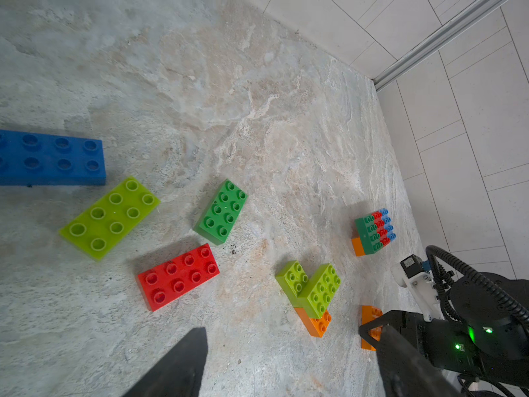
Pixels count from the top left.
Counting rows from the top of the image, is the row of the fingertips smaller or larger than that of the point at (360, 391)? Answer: The row number is smaller for the fingertips.
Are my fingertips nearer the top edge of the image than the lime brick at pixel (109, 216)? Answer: No.
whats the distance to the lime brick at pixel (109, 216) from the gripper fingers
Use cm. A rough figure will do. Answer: Distance is 17 cm.
